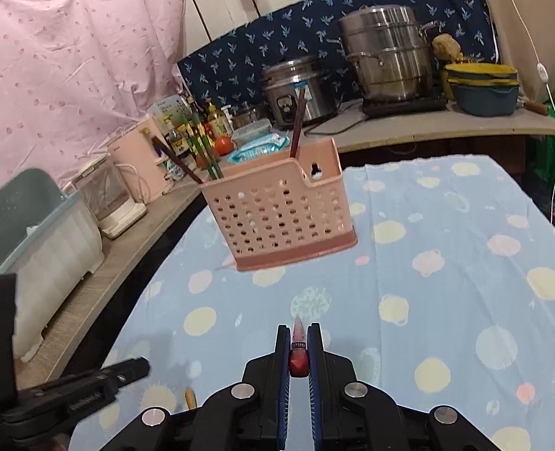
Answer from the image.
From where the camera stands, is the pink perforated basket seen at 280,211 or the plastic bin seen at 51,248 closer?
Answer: The pink perforated basket.
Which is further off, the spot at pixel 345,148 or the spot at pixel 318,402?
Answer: The spot at pixel 345,148.
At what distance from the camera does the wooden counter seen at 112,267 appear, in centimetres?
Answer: ~56cm.
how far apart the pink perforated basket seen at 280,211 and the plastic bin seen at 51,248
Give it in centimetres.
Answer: ~49cm.
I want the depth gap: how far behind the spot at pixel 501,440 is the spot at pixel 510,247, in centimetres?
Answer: ~16cm.
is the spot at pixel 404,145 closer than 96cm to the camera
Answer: Yes.
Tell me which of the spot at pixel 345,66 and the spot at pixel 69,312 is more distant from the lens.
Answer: The spot at pixel 345,66.
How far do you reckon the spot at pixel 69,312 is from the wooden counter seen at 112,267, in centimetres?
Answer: ~14cm.
